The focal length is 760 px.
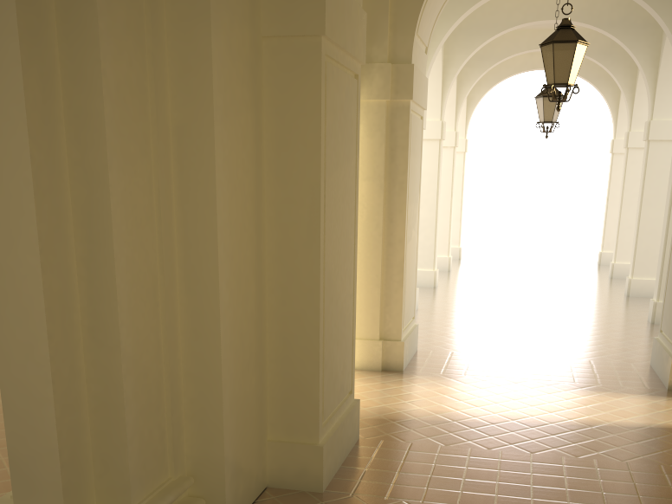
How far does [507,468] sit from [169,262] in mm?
3716

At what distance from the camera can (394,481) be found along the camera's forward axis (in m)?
6.49

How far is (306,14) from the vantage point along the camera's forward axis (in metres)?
5.93

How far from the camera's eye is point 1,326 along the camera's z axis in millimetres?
4382

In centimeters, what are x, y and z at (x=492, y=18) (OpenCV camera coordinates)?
(359, -523, 1875)

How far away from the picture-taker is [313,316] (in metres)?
6.14

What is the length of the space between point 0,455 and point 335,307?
3.51 metres

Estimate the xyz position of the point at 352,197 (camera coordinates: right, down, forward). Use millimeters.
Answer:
(147, -483, 7138)

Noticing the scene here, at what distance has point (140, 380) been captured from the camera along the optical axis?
4846mm

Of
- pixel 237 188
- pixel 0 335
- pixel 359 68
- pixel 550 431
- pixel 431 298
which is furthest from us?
pixel 431 298

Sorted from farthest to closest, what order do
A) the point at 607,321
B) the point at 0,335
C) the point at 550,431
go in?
1. the point at 607,321
2. the point at 550,431
3. the point at 0,335

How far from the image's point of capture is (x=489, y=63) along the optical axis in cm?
2255

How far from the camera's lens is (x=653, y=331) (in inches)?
547

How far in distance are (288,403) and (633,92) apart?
18454mm

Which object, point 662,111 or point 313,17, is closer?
point 313,17

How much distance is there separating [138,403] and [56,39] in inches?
84.3

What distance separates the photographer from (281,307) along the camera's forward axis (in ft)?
20.3

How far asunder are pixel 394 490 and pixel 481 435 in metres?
1.85

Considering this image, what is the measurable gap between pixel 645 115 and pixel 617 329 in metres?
9.65

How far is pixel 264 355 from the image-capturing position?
6197 millimetres

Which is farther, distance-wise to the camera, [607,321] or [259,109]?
[607,321]

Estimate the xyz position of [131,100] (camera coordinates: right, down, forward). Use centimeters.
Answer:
(-122, -88, 479)

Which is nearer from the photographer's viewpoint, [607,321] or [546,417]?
[546,417]
